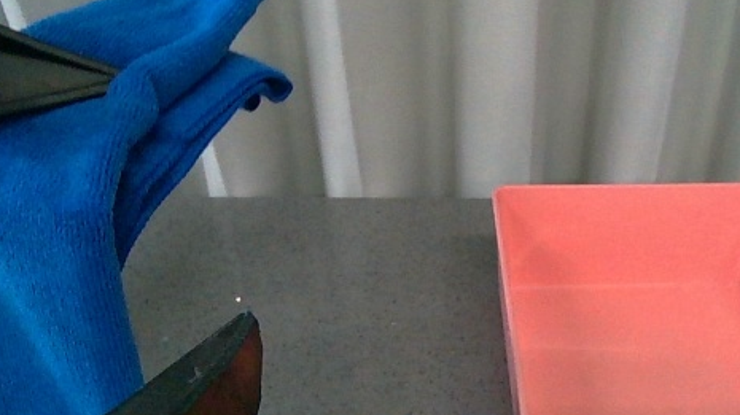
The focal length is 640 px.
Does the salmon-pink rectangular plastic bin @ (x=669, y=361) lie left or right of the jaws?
right

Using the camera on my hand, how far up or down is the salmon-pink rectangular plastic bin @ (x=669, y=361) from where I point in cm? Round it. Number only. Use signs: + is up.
-29

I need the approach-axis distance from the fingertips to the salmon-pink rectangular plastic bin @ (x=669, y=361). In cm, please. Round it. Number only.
29

